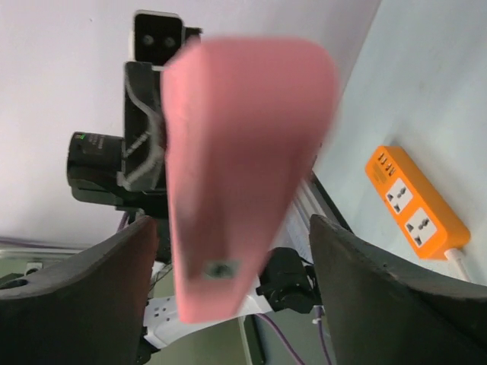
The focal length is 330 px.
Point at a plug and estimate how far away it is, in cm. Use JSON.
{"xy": [436, 232], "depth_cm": 34.6}
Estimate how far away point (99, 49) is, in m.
0.567
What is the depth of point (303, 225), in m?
0.696
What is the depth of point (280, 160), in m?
0.080
